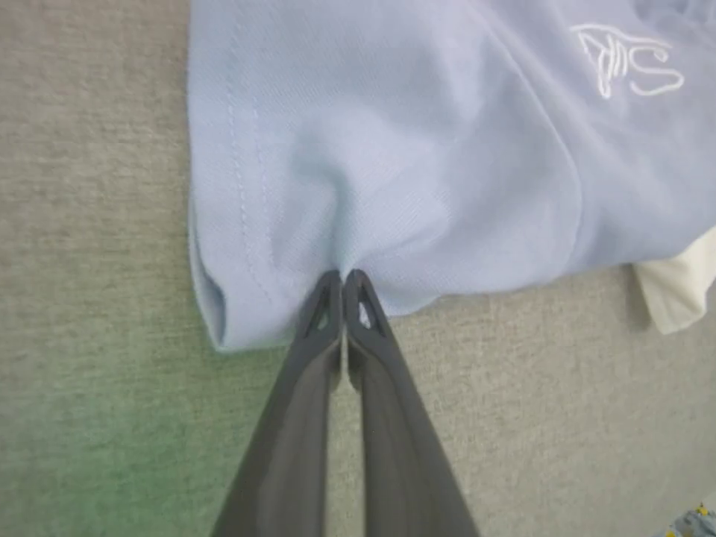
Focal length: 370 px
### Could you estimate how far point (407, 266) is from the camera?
~11.1 centimeters

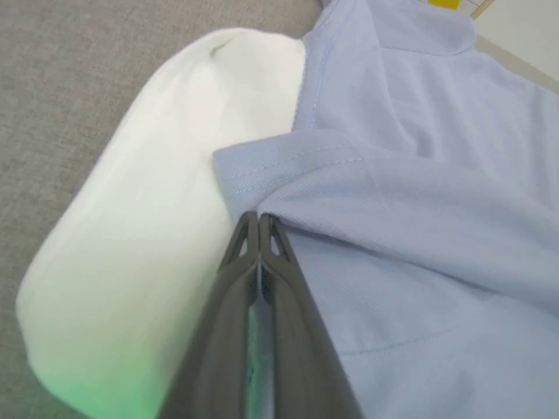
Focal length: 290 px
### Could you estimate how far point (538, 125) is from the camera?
~23.8 centimeters

